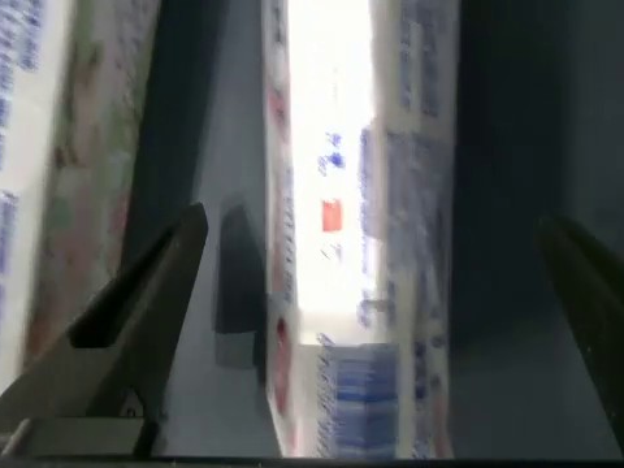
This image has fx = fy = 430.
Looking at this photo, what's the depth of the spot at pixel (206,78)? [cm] Looks like 15.1cm.
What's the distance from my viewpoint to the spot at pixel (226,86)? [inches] Around 6.0in.
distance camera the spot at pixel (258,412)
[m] 0.163m from the camera.
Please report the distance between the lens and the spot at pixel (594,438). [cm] Around 19.1cm.
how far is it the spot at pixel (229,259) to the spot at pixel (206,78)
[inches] Straight line: 2.5in.
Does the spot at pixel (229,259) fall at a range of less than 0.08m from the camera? No
